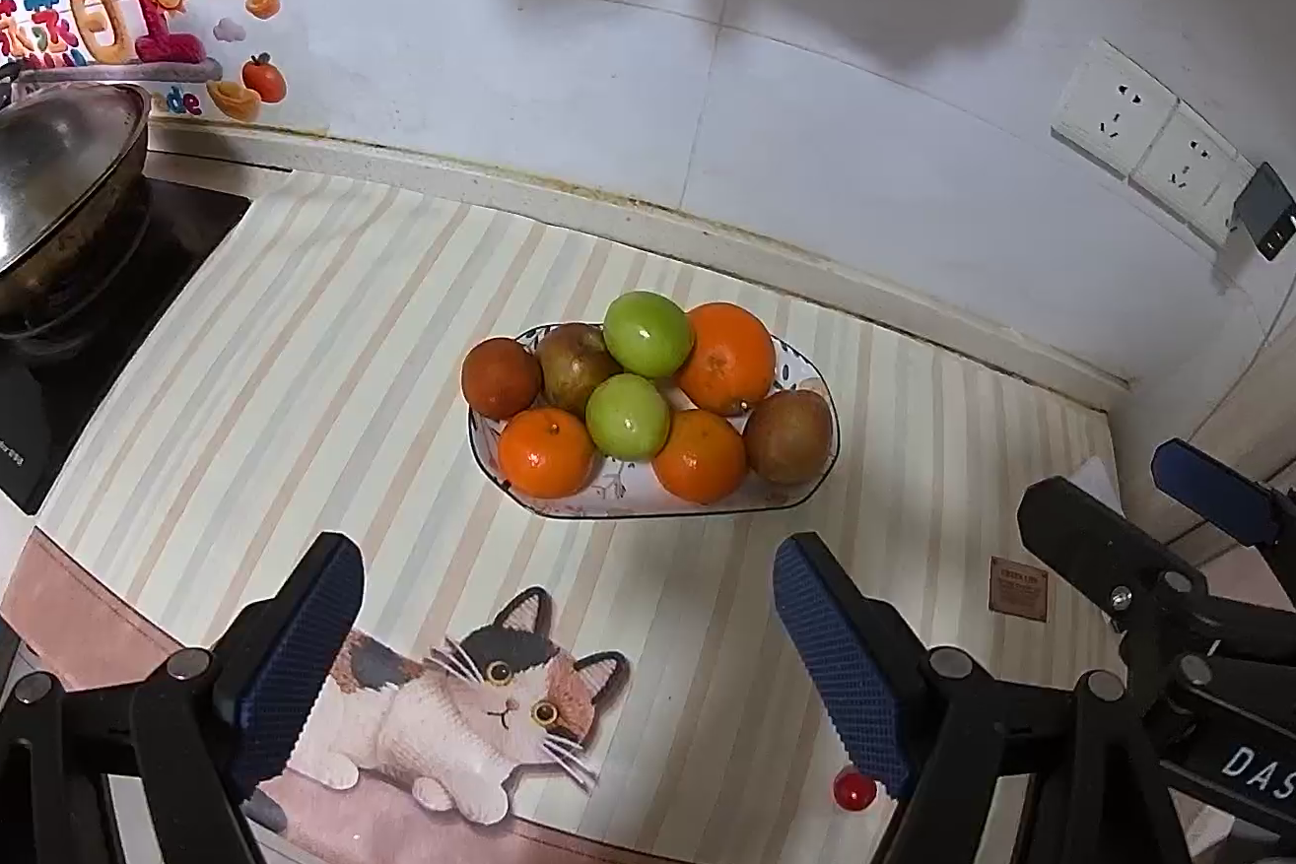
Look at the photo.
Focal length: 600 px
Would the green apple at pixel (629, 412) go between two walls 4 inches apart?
yes
